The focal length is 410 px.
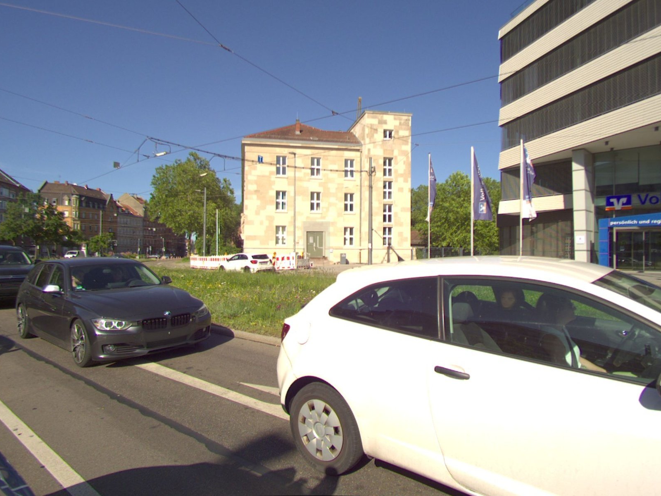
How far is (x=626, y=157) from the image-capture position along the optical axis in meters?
29.3

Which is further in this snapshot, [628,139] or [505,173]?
[505,173]

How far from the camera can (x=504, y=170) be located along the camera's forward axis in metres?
35.4

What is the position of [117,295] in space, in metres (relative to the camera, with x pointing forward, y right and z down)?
(5.52, -2.92, 0.63)

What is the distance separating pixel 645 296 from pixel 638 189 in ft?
109

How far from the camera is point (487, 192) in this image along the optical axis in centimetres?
2310

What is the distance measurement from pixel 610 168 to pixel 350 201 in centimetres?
2342

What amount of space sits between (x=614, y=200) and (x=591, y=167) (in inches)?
108

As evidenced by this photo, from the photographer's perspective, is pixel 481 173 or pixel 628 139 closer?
pixel 481 173

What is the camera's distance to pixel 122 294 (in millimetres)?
5784

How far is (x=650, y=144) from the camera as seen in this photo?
28.1 metres

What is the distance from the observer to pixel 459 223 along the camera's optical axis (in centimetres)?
6605

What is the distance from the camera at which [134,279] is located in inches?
296

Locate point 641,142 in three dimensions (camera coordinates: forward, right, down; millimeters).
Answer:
(27551, 20092, -6628)

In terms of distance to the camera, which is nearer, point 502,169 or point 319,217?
point 502,169

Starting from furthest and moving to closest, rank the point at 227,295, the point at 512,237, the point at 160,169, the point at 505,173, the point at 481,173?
the point at 160,169 > the point at 512,237 > the point at 505,173 > the point at 481,173 > the point at 227,295

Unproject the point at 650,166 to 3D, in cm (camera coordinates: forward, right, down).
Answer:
(2841, 2130, -528)

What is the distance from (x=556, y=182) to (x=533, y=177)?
12982mm

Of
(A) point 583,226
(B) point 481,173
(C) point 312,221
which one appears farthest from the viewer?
(C) point 312,221

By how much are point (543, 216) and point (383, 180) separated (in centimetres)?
1526

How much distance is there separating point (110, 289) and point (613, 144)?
3165 centimetres

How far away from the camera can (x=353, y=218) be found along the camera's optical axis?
43.6 meters

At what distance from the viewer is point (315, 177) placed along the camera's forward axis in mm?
42973
